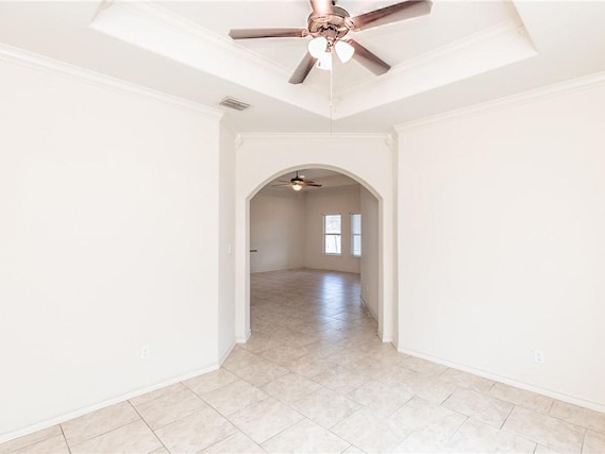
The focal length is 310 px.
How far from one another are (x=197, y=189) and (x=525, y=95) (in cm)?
318

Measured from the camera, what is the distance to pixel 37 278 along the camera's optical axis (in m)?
2.29

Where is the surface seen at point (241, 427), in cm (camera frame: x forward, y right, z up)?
(231, -45, -150)

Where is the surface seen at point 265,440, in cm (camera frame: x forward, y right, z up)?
(216, -26, -149)

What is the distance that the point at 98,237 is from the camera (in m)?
2.55

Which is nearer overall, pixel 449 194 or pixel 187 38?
pixel 187 38

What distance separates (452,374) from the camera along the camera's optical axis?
3.09m

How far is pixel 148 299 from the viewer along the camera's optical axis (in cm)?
282

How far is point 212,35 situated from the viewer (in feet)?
7.75

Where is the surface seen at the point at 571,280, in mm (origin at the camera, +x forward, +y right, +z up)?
(2541, 2272, -449)

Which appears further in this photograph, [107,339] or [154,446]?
[107,339]

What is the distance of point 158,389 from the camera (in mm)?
2859

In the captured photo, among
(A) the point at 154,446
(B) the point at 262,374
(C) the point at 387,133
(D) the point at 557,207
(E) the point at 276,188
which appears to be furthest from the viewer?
(E) the point at 276,188

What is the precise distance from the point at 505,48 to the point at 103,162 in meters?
3.25

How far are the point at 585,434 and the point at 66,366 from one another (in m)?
3.87

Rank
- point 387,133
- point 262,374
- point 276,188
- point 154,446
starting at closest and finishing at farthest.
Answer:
point 154,446 < point 262,374 < point 387,133 < point 276,188

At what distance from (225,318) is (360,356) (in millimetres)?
1629

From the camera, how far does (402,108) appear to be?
3.10 meters

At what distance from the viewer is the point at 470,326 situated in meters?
3.12

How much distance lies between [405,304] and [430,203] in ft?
4.01

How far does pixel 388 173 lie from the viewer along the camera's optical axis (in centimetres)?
390

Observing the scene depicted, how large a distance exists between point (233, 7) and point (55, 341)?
272 cm

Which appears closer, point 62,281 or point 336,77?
point 62,281
